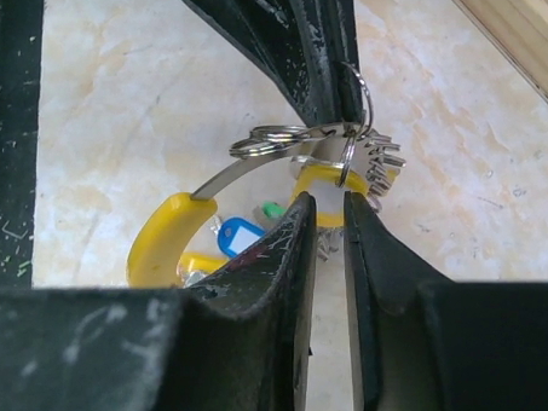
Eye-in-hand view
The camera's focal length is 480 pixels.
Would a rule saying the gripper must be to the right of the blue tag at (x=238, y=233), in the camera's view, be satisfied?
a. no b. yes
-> b. yes
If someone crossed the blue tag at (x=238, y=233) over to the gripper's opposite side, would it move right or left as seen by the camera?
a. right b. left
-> a. right
